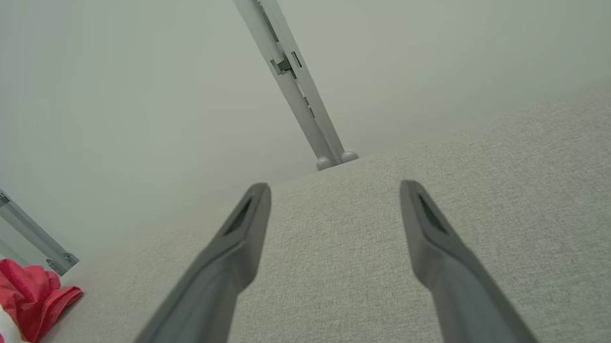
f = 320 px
camera-to-point at (584, 65) distance (centimetres) = 59.1
the point at (487, 163) camera depth (centimetres) = 32.4
range to the point at (568, 69) (centimetres) = 60.0
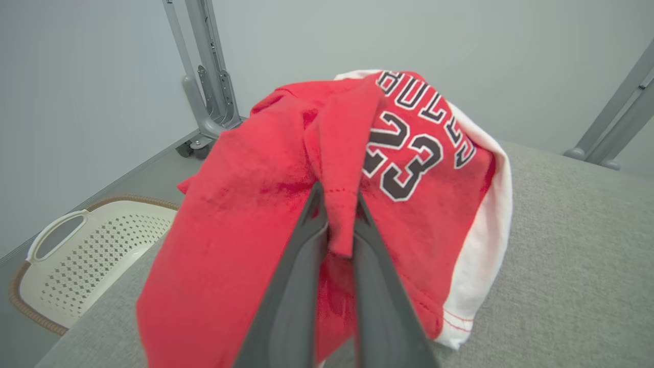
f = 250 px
camera-to-point at (454, 215) distance (centimetres) = 12.3
the cream perforated basket seen at (76, 255) camera depth (centimetres) = 45.8
range to the point at (565, 344) (centimetres) = 13.9
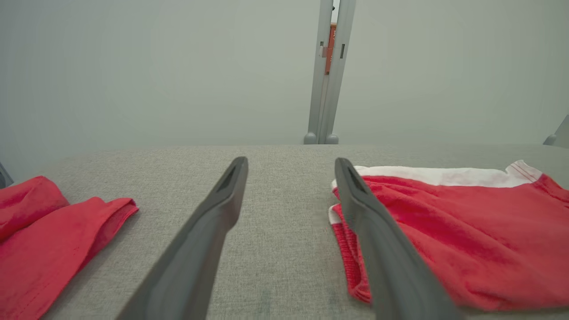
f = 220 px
camera-to-garment seen at (453, 231) distance (centimetres) = 18.1
the point at (209, 214) camera depth (centimetres) = 6.9
range to the upright post seen at (336, 76) (centimetres) = 59.5
